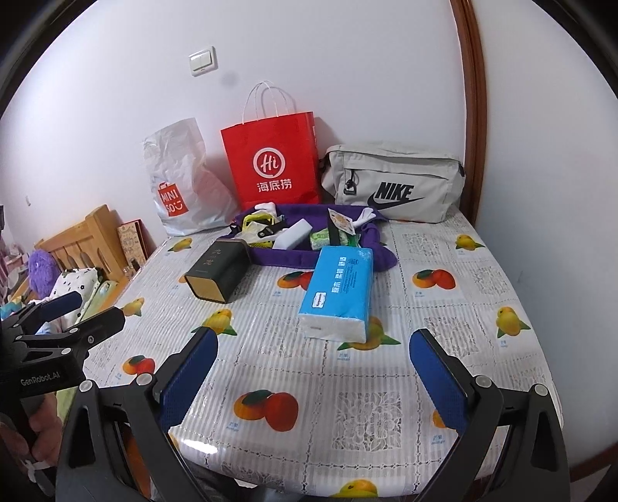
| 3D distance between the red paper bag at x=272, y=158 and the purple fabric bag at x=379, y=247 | 35.1 cm. |
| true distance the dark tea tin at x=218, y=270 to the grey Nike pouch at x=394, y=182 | 43.0 cm. |
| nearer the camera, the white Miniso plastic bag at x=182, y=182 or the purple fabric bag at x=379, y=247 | The purple fabric bag. |
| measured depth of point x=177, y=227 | 62.8 cm. |
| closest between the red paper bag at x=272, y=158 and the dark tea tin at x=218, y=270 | The dark tea tin. |
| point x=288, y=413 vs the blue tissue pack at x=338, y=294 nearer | Point x=288, y=413. |
